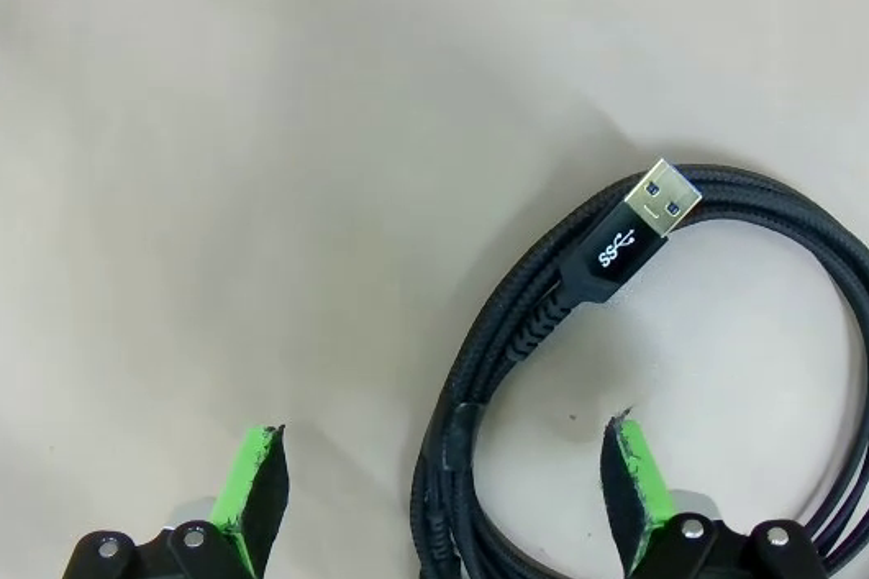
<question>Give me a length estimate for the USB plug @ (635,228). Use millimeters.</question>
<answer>36 mm</answer>
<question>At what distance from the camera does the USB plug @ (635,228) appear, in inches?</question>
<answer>4.7 in</answer>
